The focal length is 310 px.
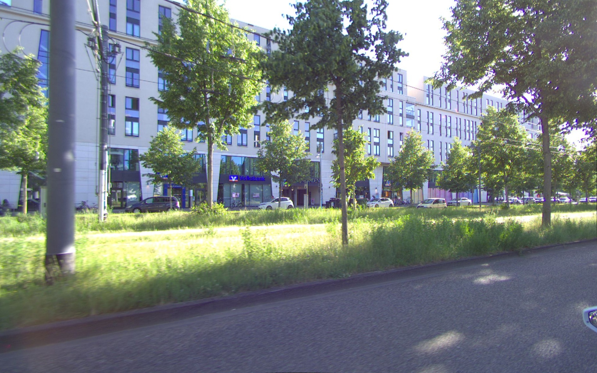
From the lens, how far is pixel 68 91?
431 centimetres

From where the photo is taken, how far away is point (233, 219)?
15064 mm

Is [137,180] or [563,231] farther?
[137,180]

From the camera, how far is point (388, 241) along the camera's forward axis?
6.61m

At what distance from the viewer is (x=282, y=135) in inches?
1172

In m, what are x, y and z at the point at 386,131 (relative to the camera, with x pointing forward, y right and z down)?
(57.53, 16.10, -10.43)

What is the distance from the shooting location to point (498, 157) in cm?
3089

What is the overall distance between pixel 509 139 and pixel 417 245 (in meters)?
30.6

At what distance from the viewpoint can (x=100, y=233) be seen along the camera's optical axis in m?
10.0

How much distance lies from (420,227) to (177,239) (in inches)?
258

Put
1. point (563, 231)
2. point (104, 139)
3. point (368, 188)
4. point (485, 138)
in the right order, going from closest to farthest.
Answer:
point (563, 231) → point (104, 139) → point (485, 138) → point (368, 188)

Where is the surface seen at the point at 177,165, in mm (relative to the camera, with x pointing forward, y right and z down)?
(24934, -10070, -1812)

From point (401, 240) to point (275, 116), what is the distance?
11.7ft

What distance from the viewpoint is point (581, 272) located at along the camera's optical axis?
19.4ft

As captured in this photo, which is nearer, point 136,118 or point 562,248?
point 562,248

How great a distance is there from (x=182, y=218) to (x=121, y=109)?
28.6 m

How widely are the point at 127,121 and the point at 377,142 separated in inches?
1509

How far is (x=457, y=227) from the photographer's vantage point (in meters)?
7.61

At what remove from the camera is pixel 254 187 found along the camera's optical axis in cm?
4441

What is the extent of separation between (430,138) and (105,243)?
6590 cm

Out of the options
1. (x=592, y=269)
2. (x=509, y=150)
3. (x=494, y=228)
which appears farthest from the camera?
(x=509, y=150)

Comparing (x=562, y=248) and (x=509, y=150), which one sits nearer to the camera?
(x=562, y=248)

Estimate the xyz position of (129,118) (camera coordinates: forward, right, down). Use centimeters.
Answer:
(3630, -2036, -795)
